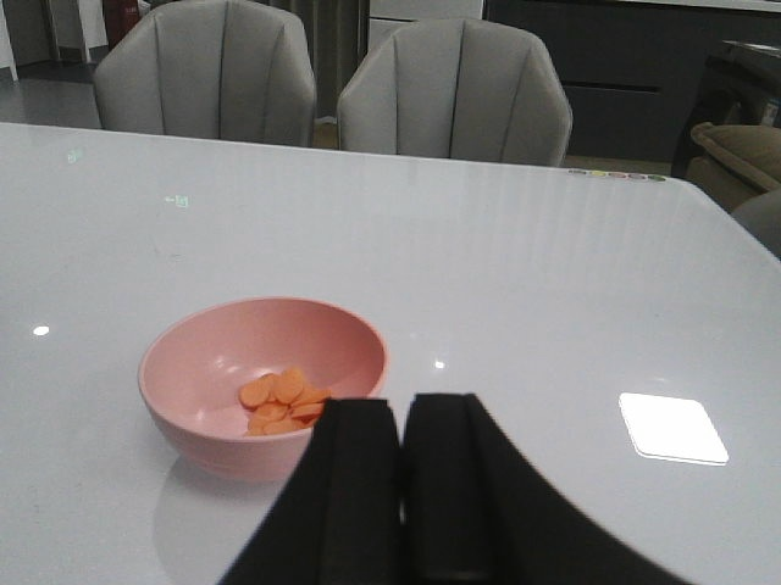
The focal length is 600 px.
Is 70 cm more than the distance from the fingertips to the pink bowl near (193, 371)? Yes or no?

Yes

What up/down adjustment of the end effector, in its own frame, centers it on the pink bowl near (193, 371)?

Down: 10.8 cm

